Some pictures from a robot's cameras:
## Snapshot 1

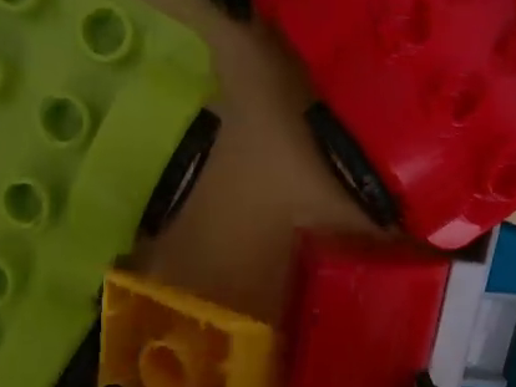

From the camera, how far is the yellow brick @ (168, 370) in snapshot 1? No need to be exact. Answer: 9 centimeters
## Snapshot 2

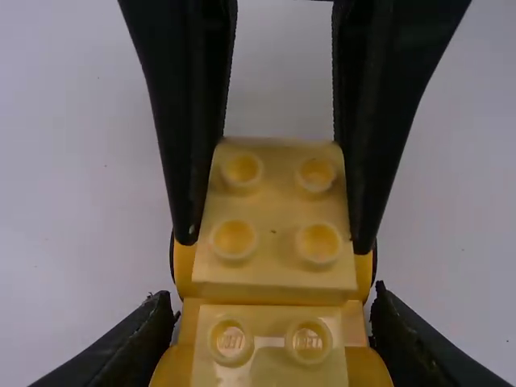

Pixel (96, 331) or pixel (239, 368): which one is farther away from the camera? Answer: pixel (96, 331)
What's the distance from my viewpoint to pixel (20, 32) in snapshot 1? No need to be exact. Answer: 9 centimeters
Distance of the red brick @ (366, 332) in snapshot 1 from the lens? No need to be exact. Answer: 9 centimeters
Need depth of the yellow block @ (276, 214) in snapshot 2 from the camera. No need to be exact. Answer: 7 centimeters
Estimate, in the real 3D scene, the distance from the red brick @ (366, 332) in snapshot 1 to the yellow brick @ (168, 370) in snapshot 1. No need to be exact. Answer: 4 centimeters
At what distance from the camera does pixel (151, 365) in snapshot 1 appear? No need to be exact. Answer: 9 centimeters
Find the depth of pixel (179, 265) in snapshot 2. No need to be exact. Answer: 8 centimeters
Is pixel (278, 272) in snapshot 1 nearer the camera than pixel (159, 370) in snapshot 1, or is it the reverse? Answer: pixel (159, 370) in snapshot 1
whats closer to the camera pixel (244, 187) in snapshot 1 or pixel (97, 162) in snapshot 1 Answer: pixel (97, 162) in snapshot 1
